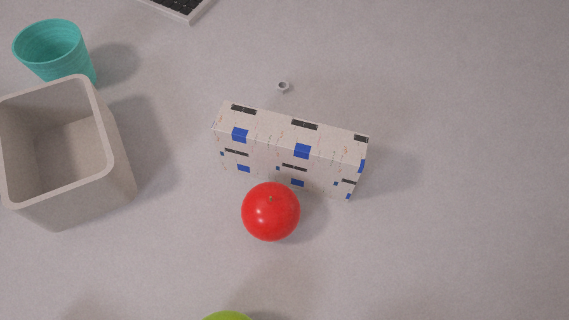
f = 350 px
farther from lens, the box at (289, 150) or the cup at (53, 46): cup
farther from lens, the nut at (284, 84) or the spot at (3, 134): nut at (284, 84)
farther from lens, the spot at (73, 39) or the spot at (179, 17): spot at (179, 17)
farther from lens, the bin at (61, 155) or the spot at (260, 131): bin at (61, 155)
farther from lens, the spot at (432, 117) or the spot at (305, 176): spot at (432, 117)
